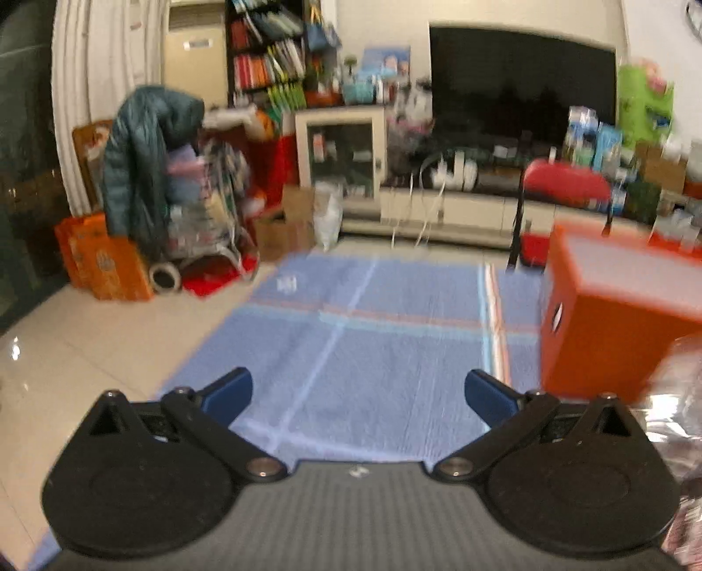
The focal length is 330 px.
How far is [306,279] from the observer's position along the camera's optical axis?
42.8cm

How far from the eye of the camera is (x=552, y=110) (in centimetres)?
124.7

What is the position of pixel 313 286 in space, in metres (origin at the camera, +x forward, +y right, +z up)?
(0.411, -0.062, 0.008)

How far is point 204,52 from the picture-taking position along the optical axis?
1483mm

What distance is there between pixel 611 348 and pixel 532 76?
164.3cm

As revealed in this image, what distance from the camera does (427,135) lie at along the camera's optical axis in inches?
56.84

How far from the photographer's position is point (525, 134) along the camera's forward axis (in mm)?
1368

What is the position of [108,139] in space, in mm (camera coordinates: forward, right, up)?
(789, -891, 537)

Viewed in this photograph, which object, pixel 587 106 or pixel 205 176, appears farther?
pixel 587 106

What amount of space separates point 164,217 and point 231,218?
0.912 feet

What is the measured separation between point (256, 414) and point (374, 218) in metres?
1.39

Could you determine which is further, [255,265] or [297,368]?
[255,265]

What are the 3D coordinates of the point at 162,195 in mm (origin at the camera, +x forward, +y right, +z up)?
(969, -713, 345)

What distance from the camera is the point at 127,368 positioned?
0.85 meters

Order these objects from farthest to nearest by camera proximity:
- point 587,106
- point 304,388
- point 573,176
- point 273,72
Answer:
point 273,72 → point 587,106 → point 573,176 → point 304,388

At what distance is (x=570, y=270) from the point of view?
213mm

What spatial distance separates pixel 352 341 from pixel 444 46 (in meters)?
1.65

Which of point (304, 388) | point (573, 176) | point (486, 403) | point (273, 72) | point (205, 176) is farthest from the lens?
point (273, 72)

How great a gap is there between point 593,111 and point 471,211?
0.91m

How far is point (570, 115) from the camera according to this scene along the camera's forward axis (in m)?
1.19

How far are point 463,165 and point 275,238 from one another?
0.88m

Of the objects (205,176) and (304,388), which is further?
(205,176)

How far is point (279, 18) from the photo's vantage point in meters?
1.39
